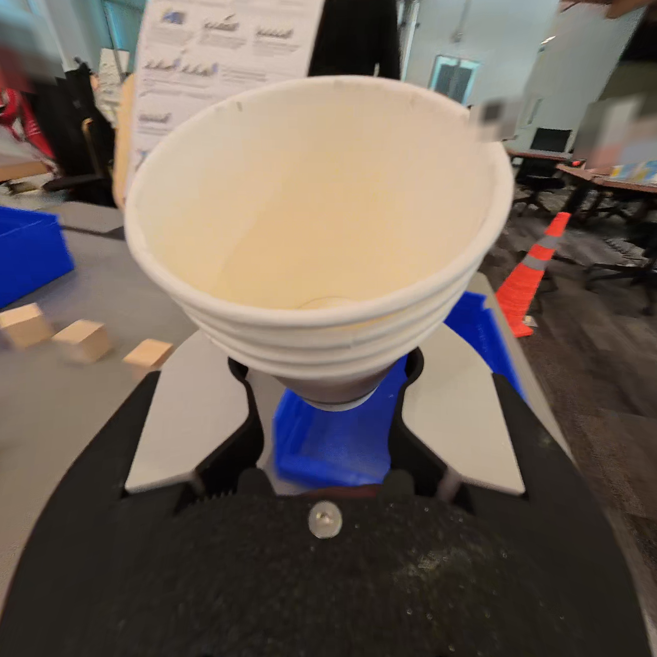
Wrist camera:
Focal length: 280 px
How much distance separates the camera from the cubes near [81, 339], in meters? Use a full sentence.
The cubes near [81, 339] lies at roughly 0.355 meters from the camera.
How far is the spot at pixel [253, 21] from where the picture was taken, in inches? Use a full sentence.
The spot at pixel [253, 21] is at a depth of 17.0 inches.
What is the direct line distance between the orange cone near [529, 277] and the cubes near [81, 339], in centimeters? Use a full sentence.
The vector from the orange cone near [529, 277] to the cubes near [81, 339] has a length of 186.2 centimeters.
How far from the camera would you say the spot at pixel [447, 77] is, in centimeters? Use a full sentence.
From the viewpoint of this photo, the spot at pixel [447, 77] is 128.9 centimeters away.
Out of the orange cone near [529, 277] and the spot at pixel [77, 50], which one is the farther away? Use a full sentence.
Given the orange cone near [529, 277] and the spot at pixel [77, 50], the farther one from the lens is the spot at pixel [77, 50].
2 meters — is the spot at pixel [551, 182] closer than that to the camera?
No
